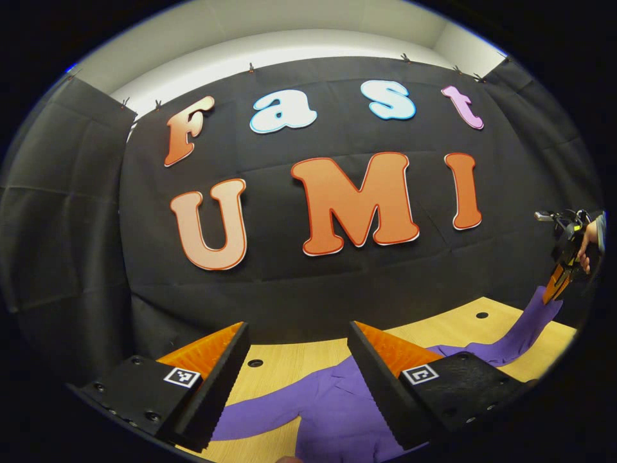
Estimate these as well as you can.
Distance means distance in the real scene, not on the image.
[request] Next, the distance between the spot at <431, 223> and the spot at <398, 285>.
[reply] About 267mm, straight-line.
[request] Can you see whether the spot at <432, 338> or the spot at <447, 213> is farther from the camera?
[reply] the spot at <447, 213>
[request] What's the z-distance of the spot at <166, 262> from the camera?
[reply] Estimated at 711mm.
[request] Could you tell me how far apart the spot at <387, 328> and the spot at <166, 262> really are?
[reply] That's roughly 944mm.
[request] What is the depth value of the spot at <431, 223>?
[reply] 614mm.
